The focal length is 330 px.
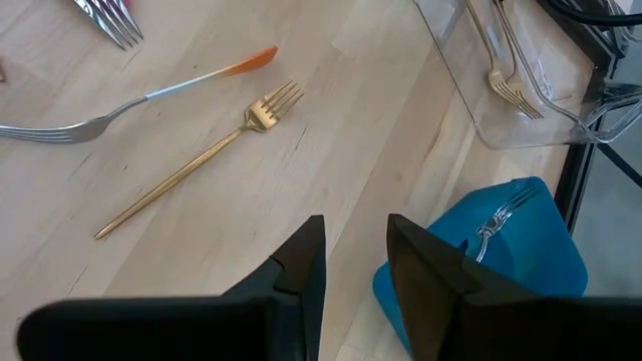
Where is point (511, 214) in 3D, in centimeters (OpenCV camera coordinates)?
(18.4, 3.4, 31.0)

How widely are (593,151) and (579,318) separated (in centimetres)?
49.9

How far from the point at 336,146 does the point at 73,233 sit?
208 millimetres

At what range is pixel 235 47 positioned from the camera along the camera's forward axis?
0.269m

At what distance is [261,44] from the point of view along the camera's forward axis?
278 millimetres

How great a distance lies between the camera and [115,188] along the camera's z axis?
0.229 meters

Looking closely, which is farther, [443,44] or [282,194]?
[443,44]

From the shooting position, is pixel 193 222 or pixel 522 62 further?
pixel 522 62

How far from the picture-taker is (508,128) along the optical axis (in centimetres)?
38.2

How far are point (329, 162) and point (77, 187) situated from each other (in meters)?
0.190

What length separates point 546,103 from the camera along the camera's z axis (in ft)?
1.332

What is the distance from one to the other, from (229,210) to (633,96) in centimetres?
52.7

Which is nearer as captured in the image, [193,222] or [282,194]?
[193,222]

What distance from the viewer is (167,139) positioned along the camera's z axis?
0.800ft

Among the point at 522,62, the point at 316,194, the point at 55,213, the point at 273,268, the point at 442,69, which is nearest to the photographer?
the point at 273,268

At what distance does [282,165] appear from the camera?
0.905ft

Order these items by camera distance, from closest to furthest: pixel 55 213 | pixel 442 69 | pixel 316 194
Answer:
1. pixel 55 213
2. pixel 316 194
3. pixel 442 69

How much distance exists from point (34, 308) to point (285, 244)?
0.224 m

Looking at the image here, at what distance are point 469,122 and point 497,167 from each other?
0.204ft

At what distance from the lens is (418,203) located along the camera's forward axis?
32.5 cm

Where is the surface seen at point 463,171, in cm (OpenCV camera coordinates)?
(15.6, -0.8, 35.1)

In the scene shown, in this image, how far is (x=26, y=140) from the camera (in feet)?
0.696

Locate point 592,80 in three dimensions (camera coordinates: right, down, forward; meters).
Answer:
(0.379, -0.136, 0.447)
